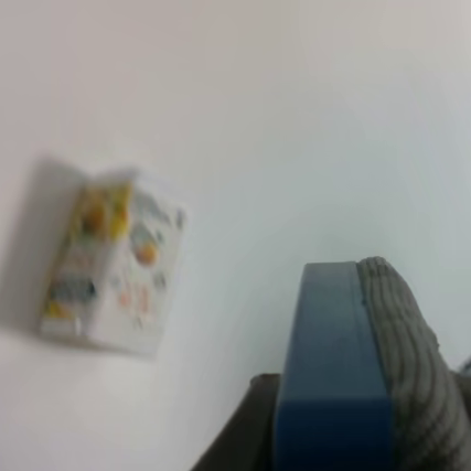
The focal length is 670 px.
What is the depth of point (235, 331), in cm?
40.8
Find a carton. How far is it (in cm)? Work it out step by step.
Pixel: (110, 270)
Opposite edges: (97, 347), (133, 168)
Size in pixels = sqrt((133 - 97)^2 + (347 - 168)^2) = 183 px
Actual size ≈ 8.2 cm
Distance from the camera = focal length * actual size / size in pixels = 670 * 8.2 / 183 = 30.0 cm
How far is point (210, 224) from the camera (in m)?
0.393
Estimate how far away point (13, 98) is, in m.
0.303
